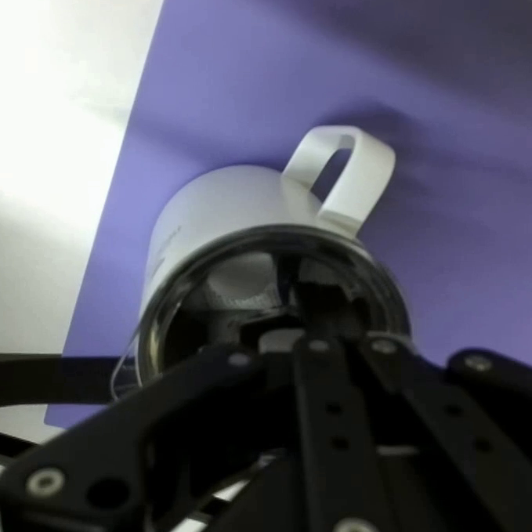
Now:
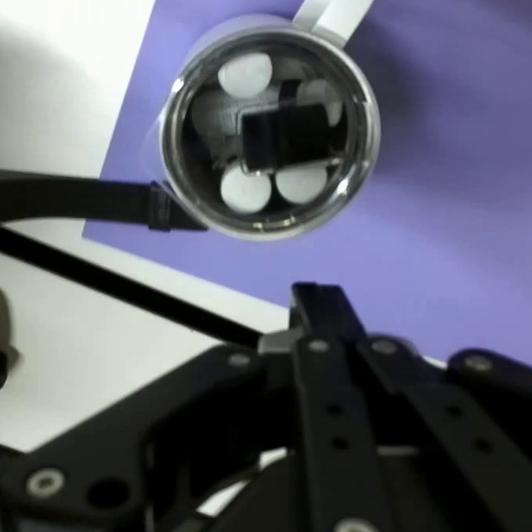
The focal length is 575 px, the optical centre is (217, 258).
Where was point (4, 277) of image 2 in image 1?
out of view
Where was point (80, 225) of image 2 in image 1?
[42, 410]
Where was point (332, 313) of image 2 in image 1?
on the gripper
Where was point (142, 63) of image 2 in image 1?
[109, 224]
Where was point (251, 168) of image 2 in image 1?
hidden
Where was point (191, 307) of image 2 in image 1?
hidden
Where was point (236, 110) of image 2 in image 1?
[232, 310]
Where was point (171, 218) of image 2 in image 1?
hidden
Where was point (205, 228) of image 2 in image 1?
hidden
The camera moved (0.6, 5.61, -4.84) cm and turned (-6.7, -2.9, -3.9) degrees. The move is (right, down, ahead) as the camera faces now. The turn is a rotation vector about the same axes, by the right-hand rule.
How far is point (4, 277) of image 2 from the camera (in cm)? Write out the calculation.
Same point in image 1: out of view, so can't triangulate
Depth by eye ≈ 37.1 cm
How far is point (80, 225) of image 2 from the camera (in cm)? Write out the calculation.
Same point in image 1: (42, 410)
Lens distortion: small
Without the rotation = (42, 410) rotated by (6.7, 2.9, 3.9) degrees = (70, 328)
Parallax in y = 328 - 225 = 103 px
Pixels from centre = 328 - 258 = 70 px
Depth = (focal length · move down - pixels from centre · move ahead) / parallax = (575 · 5.61 - 70 · (-4.84)) / 103 = (3225.75 - (-338.8)) / 103 = 3564.55 / 103 = 34.6 cm
